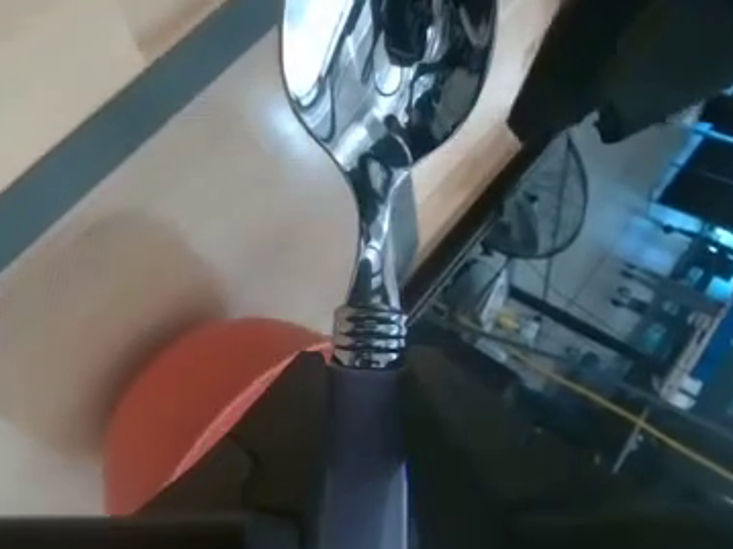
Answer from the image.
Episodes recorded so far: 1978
Distance from camera to the spot at column 266, row 256 minus distance to the spot at column 172, row 386: what is it?
=> About 3.2 inches
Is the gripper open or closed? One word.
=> Closed
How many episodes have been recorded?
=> So far, 1978 episodes have been recorded.
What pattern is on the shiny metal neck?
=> It has raised rings running around it.
Depth of the spot at column 615, row 313 from the viewer?
=> About 146.3 inches
distance the purple handle seen at column 360, row 482 and the spot at column 297, row 211
=> About 11.0 inches
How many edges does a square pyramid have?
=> Eight edges
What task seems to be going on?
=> A spoon seems to be being picked up or moved above a table.
What's the camera depth reading for the purple handle seen at column 360, row 482?
=> About 3.9 inches
